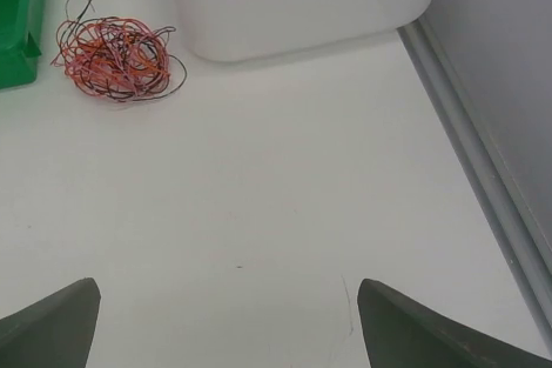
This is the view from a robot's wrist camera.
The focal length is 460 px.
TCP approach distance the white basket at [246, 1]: 15.2 inches
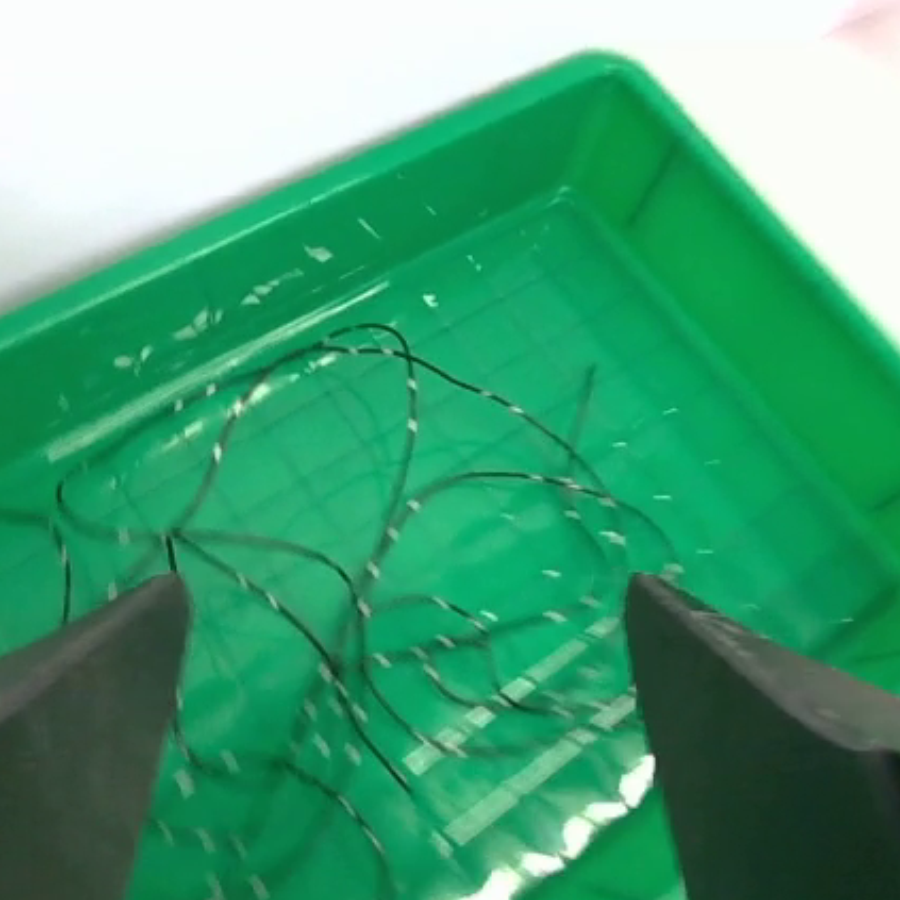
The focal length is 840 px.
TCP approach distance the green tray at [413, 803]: 0.5 inches
